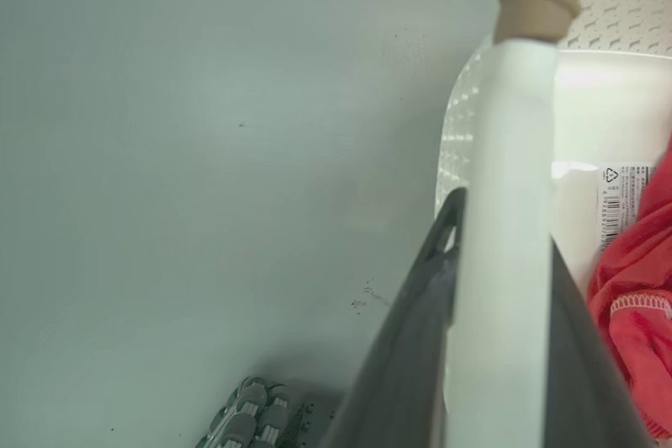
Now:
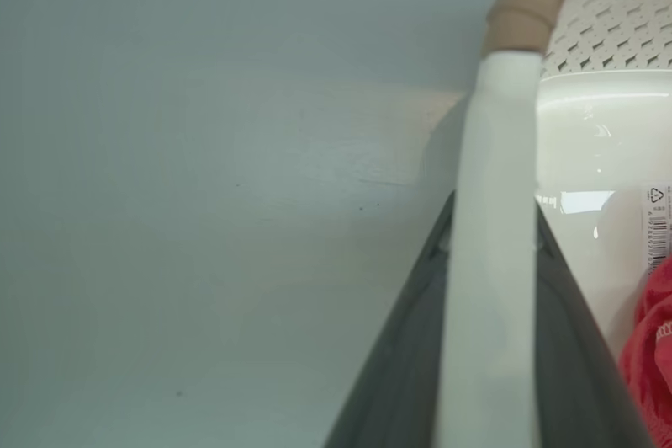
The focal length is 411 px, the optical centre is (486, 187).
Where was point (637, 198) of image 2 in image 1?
[593, 177]
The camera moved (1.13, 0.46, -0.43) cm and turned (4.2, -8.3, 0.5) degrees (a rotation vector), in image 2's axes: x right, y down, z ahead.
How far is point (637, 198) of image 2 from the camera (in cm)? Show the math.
Same point in image 1: (593, 177)
Lens distortion: small
With the camera's turn undone = (593, 177) rotated by (-4.2, 8.3, -0.5) degrees = (660, 206)
Disparity in x = 660 − 637 = 23 px
Pixels from centre = 660 − 486 = 174 px
Depth = (focal length × move right − pixels from centre × move ahead) / disparity = (411 × 1.13 − 174 × (-0.43)) / 23 = (464.43 − (-74.82)) / 23 = 539.25 / 23 = 23.4 cm
